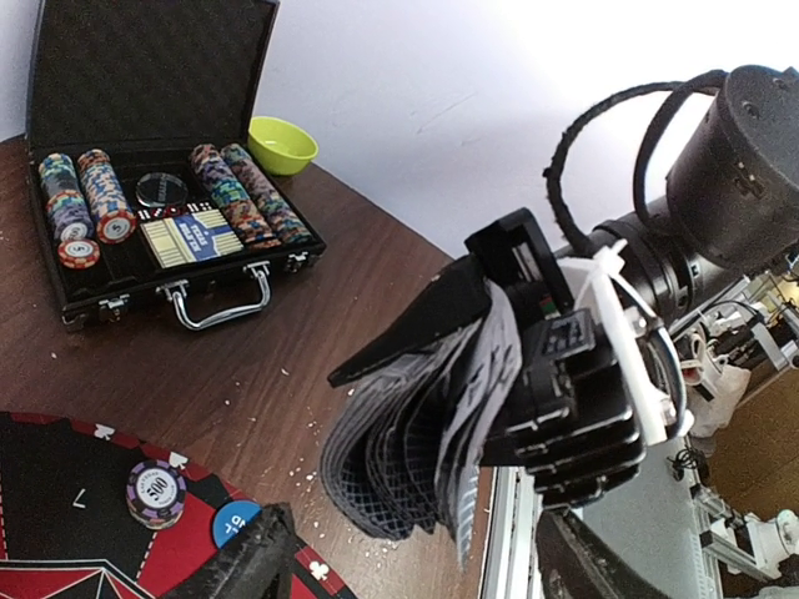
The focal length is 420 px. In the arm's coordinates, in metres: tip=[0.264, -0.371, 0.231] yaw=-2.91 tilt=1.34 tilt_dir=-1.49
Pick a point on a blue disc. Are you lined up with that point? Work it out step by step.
Blue disc: pixel (231, 518)
Spot straight below the gripper: (415, 526)
Offset right in the image ≈ -0.020 m
Offset up in the image ≈ 0.060 m
Image right, in the arm's axes = (cos(yaw), sin(yaw)) = (cos(-2.91), sin(-2.91)) = (-0.973, -0.230)
Image up, in the arm's axes = (-sin(yaw), cos(yaw)) = (0.230, -0.973)
Move = offset right × image right + offset up × image up = -0.020 × (-0.973, -0.230) + 0.060 × (0.230, -0.973) = (0.033, -0.054) m
Target = tip + move = (0.264, -0.371) + (0.033, -0.054) = (0.297, -0.425) m
Length of the move = √(0.033² + (-0.054)²) = 0.063 m
Lined up (within 0.02 m)? 0.063 ≥ 0.02, so no
